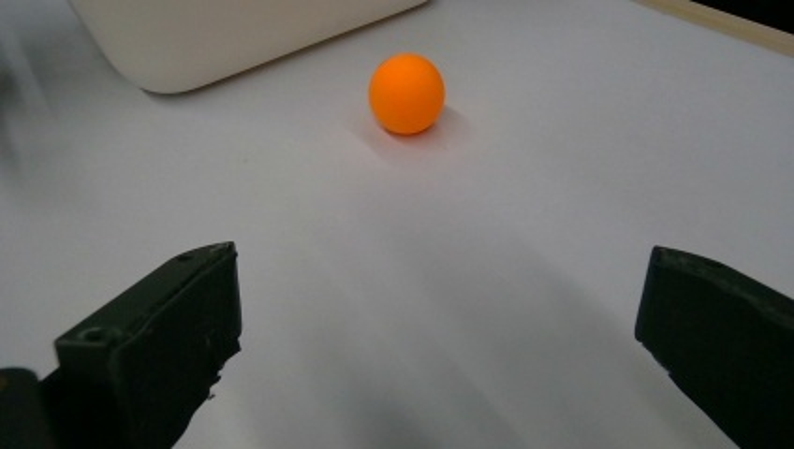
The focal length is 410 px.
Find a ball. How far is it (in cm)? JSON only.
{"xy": [405, 94], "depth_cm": 19.9}
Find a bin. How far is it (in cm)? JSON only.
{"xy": [235, 38], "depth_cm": 23.8}
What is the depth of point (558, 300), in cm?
15.7
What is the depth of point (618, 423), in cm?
12.9
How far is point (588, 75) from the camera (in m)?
0.257
